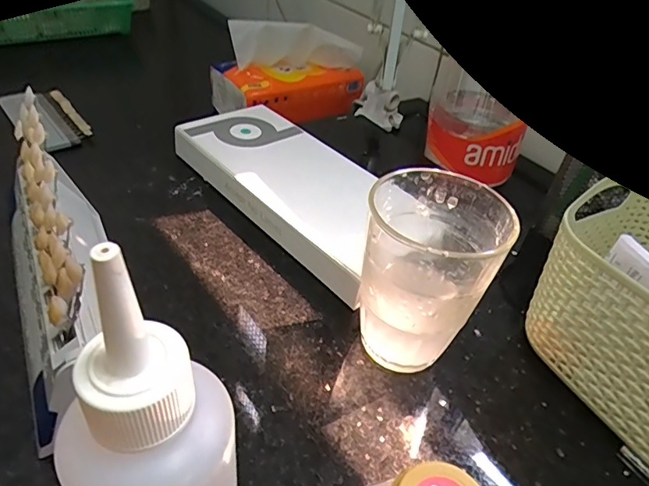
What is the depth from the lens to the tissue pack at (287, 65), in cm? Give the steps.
Edge pixels: (210, 69), (362, 89)
Real size across the line of sight ≈ 19.5 cm
Apparent size = sqrt((362 - 210)^2 + (89 - 69)^2) = 153 px
Focal length ≈ 480 px
Depth = focal length * real size / apparent size = 480 * 19.5 / 153 = 61.2 cm
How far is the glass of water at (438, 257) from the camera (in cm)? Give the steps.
Edge pixels: (420, 167), (420, 371)
Real size across the line of sight ≈ 10.5 cm
Apparent size = 371 - 167 = 204 px
Depth = focal length * real size / apparent size = 480 * 10.5 / 204 = 24.7 cm
